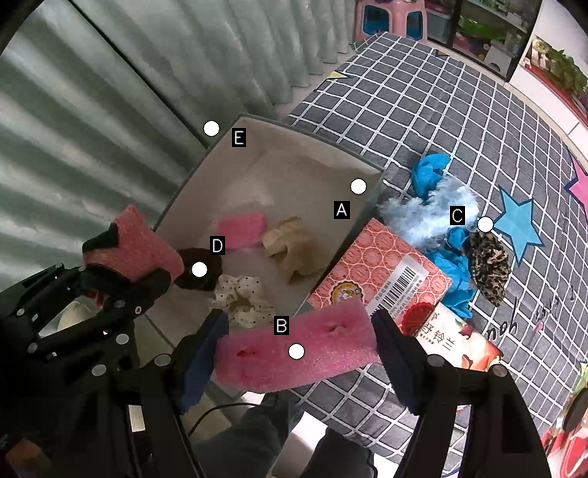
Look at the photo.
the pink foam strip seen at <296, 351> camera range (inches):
3
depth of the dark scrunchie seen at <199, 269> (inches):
11
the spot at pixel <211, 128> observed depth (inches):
32
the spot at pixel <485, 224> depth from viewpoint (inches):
11
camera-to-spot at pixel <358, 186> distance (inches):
11
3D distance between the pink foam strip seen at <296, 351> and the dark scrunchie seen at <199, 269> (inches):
9
